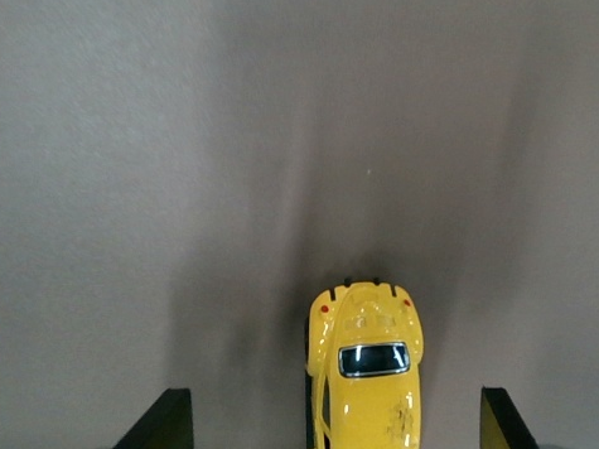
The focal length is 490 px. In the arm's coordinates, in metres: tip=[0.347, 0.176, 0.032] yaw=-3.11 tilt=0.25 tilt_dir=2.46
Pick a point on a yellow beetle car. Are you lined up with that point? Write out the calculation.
Yellow beetle car: at (365, 410)
Where the gripper would land: (336, 390)
Error right in the picture: about 0.010 m
Error up in the picture: about -0.006 m
Picture right, in the arm's axes = (cos(yaw), sin(yaw)) = (cos(-3.11), sin(-3.11)) = (-1.000, -0.032)
Picture up, in the arm's axes = (-sin(yaw), cos(yaw)) = (0.032, -1.000)
Move = error right * picture right + error up * picture up = 0.010 * (-1.000, -0.032) + (-0.006) * (0.032, -1.000) = (-0.010, 0.006) m
New position = tip + move = (0.347, 0.176) + (-0.010, 0.006) = (0.337, 0.182) m
Length of the move = sqrt((-0.010)^2 + 0.006^2) = 0.012 m
Lined up (within 0.02 m)? 0.012 < 0.02, so yes
